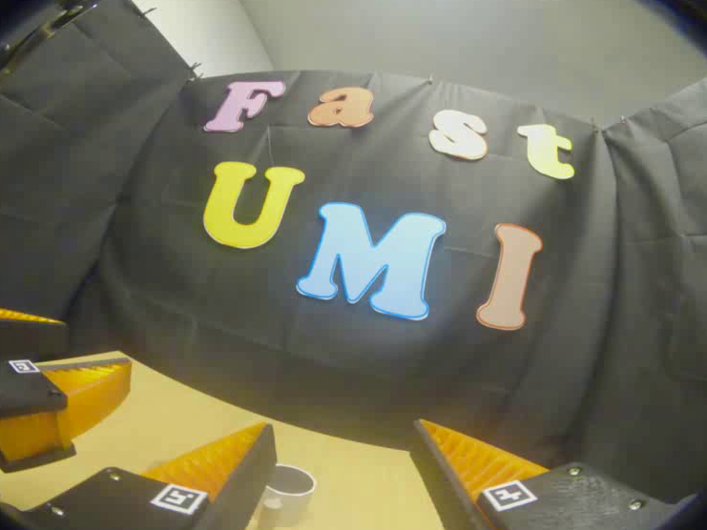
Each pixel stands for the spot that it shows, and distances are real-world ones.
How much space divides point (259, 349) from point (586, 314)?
0.965 metres

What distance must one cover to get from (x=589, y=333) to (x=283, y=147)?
118.7 cm

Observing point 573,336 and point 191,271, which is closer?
point 573,336

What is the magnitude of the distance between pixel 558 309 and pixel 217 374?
3.315ft

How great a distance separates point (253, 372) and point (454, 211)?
76.6cm

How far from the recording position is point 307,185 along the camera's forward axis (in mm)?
902

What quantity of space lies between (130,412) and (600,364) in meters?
1.221

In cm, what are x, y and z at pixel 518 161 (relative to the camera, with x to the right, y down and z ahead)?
(54.6, -39.8, 85.5)

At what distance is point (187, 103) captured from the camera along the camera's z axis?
1.005 meters

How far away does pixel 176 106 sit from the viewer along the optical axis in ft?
3.281

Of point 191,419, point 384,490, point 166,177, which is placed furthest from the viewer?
point 166,177

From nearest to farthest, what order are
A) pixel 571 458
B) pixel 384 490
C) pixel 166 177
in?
pixel 384 490, pixel 571 458, pixel 166 177

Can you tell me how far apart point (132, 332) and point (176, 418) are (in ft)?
1.662

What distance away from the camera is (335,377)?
74.7cm

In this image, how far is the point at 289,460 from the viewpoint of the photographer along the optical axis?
0.485 m

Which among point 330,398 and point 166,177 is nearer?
point 330,398

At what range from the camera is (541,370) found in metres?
0.691

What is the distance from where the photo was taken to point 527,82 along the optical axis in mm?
1288

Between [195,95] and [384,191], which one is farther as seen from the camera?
[195,95]

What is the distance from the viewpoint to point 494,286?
29.86 inches

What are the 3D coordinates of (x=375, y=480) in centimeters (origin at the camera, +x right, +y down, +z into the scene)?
(4.8, 48.9, 46.6)

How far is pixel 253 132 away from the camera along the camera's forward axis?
0.979 metres

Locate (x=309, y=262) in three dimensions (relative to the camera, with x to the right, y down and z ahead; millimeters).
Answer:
(-121, -8, 836)
